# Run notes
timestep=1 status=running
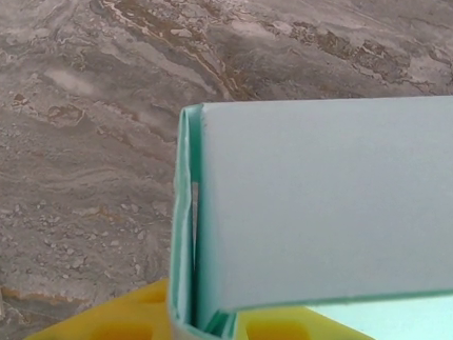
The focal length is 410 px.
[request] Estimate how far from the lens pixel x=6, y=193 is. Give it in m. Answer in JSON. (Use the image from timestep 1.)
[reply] {"result_m": 0.22}
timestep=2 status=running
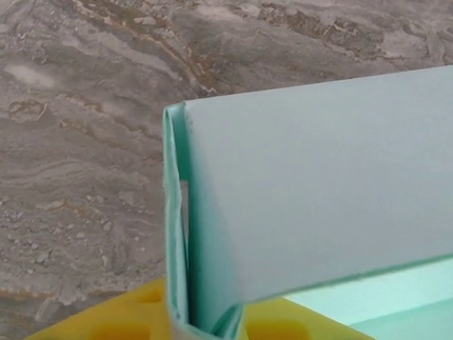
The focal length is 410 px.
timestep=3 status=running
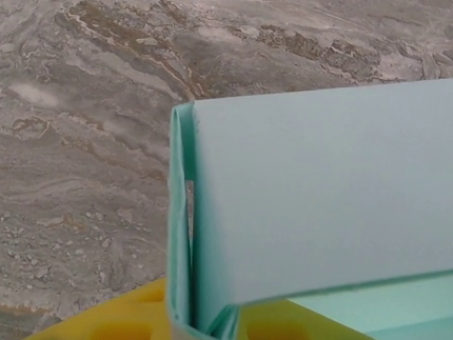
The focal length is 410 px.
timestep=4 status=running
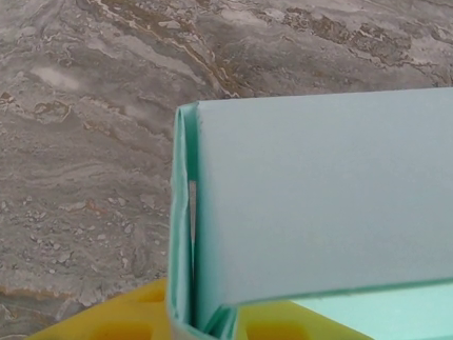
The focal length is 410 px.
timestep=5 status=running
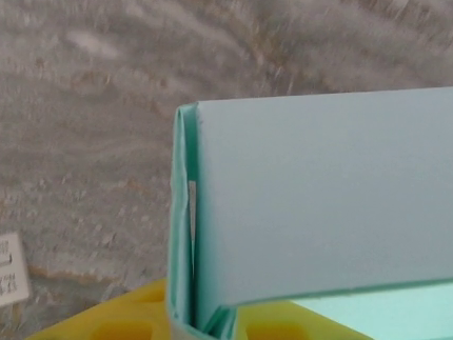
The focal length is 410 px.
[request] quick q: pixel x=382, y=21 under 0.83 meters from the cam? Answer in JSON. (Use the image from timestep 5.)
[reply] {"result": true}
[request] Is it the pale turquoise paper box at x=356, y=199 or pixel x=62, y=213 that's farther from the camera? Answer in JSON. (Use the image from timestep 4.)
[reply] {"result": "pixel x=62, y=213"}
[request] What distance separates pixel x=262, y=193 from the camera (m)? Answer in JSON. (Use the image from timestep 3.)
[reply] {"result_m": 0.07}
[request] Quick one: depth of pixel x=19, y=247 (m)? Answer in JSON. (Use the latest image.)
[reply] {"result_m": 0.18}
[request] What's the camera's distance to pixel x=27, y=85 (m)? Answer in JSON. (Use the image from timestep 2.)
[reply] {"result_m": 0.26}
